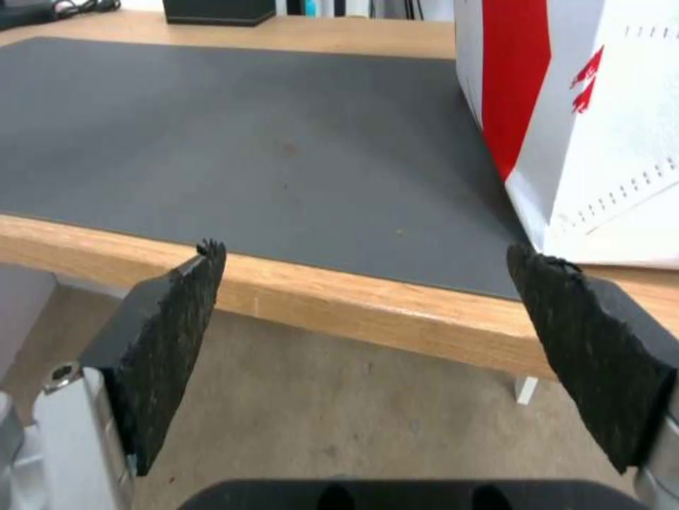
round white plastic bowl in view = No
